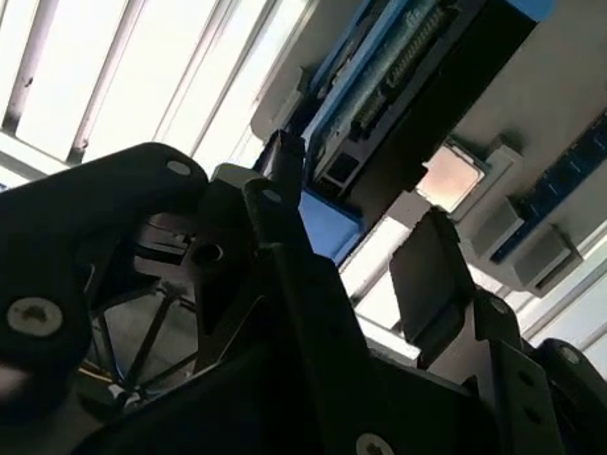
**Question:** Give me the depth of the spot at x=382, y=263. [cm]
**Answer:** 34.4 cm

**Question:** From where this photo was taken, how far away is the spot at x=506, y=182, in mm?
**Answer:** 290 mm

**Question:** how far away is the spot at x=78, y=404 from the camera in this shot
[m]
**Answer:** 0.068 m

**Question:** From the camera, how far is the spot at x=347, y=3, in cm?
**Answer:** 25.6 cm

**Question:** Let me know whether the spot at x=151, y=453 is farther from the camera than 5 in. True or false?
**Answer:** False

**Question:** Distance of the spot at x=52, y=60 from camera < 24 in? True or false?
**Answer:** True

